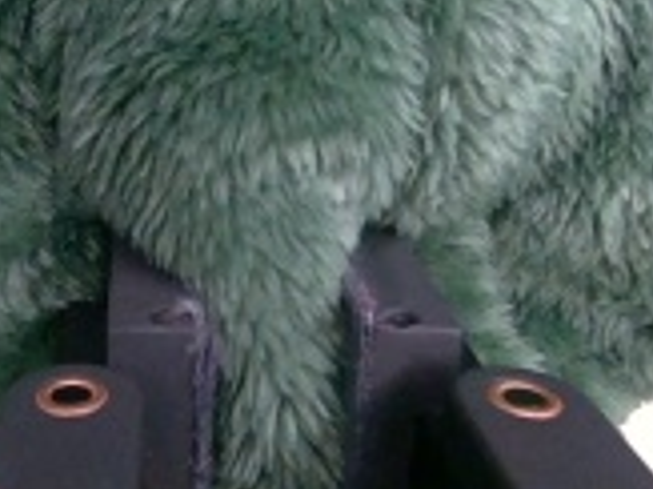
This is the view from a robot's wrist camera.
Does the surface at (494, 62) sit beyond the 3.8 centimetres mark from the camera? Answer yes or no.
Yes.
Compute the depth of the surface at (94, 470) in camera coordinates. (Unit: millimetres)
62 millimetres.
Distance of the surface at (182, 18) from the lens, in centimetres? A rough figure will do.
8 centimetres.
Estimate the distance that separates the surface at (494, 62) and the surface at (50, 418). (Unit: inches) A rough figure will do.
2 inches.
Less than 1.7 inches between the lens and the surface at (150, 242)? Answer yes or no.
No.
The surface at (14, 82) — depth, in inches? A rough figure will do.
3 inches.
